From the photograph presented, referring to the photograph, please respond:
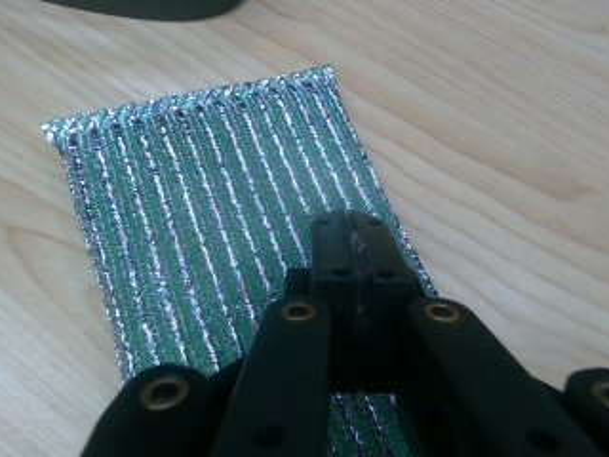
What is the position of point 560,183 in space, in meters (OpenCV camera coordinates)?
(0.098, -0.017, 0.157)

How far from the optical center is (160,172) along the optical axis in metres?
0.135

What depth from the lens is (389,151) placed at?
15.1 cm

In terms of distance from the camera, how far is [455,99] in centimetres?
16.6

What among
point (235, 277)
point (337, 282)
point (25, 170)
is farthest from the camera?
point (25, 170)

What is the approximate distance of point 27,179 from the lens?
0.127 meters

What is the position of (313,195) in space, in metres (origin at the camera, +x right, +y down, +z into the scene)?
(0.003, -0.010, 0.125)

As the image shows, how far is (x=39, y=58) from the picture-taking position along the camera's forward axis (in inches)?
5.73

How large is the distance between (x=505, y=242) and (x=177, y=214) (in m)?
0.111

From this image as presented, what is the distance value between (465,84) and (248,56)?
3.51 inches

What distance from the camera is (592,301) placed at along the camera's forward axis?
139 mm

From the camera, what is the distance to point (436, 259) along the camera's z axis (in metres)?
0.137

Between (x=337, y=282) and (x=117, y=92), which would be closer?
(x=337, y=282)

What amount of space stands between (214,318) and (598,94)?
7.41 inches

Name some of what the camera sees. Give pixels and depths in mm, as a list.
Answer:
- board (216, 208): 124 mm

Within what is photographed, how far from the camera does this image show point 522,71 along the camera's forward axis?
0.585 ft

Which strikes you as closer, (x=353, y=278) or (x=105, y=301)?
(x=353, y=278)

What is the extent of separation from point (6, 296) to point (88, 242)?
2.5 centimetres
